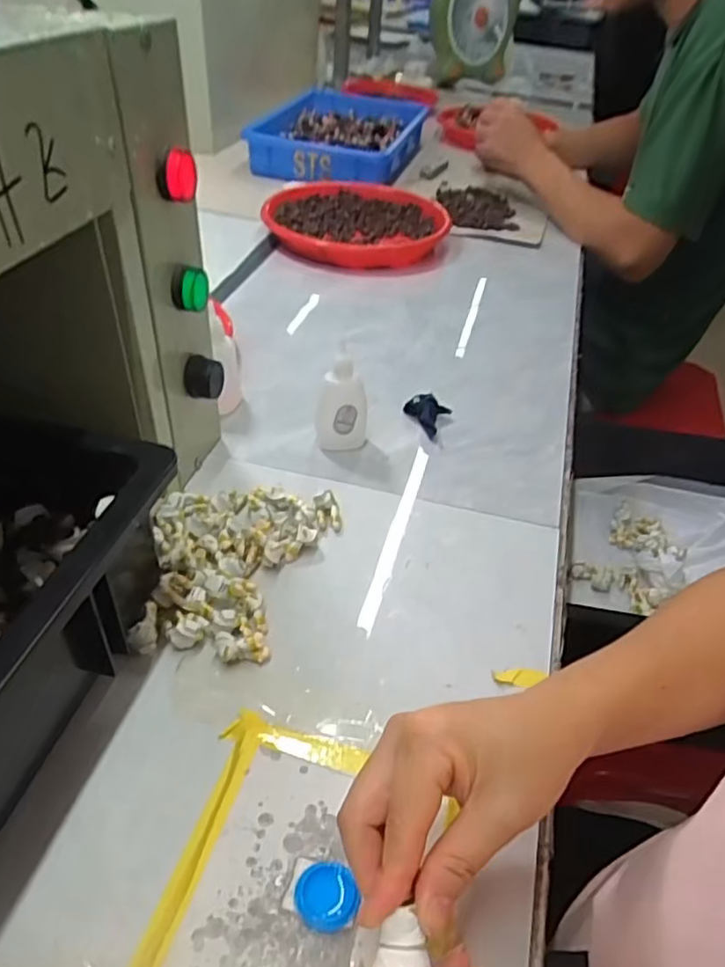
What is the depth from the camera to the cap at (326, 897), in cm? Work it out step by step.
Edge pixels: (327, 860), (326, 934)
Actual size across the line of sight ≈ 3.4 cm
Apparent size = √((327 - 326)² + (934 - 860)²) = 74 px
Focal length ≈ 640 px
Distance = focal length × actual size / apparent size = 640 × 3.4 / 74 = 29.4 cm
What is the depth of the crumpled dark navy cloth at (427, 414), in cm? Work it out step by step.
Edge pixels: (404, 403), (437, 435)
Actual size across the line of sight ≈ 4.2 cm
Apparent size = √((437 - 404)² + (435 - 403)²) = 46 px
Distance = focal length × actual size / apparent size = 640 × 4.2 / 46 = 58.4 cm
